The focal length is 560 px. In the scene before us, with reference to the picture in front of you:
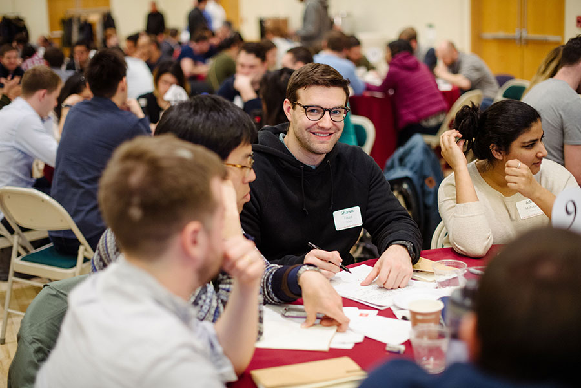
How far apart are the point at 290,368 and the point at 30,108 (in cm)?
322

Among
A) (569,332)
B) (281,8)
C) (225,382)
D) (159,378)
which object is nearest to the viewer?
(569,332)

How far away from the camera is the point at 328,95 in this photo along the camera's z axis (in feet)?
7.49

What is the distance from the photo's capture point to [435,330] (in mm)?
1270

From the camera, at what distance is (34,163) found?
437cm

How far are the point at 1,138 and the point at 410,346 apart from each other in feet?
10.6

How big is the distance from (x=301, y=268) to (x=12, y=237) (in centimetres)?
253

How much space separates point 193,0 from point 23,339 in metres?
14.6

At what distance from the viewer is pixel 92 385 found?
2.87ft

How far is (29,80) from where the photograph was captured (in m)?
3.83

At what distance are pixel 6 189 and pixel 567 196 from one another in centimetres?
253

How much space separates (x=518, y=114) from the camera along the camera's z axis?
2.24 m

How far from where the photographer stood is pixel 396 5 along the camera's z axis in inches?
409

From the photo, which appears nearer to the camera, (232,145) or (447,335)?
(447,335)

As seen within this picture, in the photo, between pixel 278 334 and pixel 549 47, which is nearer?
pixel 278 334

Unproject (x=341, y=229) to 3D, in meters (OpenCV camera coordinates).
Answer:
(0.20, 0.14, 2.27)

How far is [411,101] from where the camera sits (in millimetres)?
5684

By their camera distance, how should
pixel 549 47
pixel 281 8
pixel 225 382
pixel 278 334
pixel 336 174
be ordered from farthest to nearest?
pixel 281 8, pixel 549 47, pixel 336 174, pixel 278 334, pixel 225 382

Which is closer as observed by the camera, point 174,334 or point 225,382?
point 174,334

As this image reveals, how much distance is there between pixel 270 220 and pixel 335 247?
0.31m

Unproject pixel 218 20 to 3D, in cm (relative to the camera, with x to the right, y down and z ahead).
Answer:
(-157, -378, 1227)

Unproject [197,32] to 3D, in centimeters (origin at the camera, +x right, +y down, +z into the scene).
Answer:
(-151, -261, 909)

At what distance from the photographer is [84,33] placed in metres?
12.6
